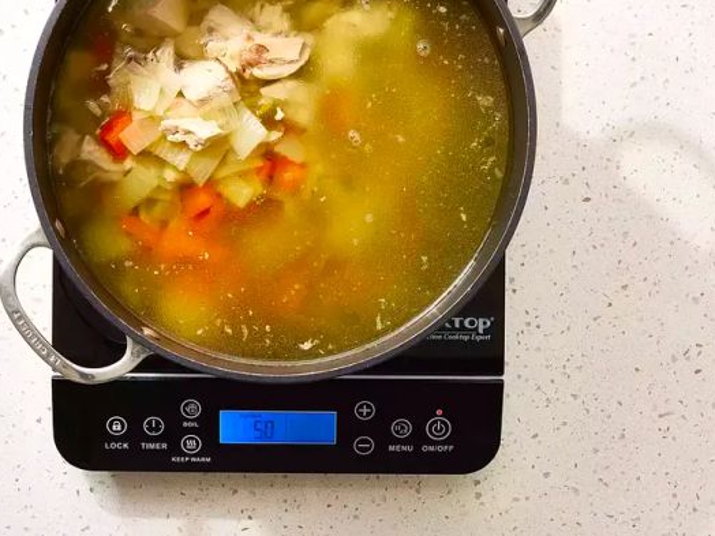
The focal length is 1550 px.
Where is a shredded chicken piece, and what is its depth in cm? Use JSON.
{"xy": [251, 45], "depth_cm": 91.5}
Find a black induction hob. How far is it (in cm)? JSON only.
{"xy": [285, 419], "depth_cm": 96.9}
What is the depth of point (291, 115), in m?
0.918
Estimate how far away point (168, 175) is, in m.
0.912
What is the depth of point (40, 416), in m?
1.002
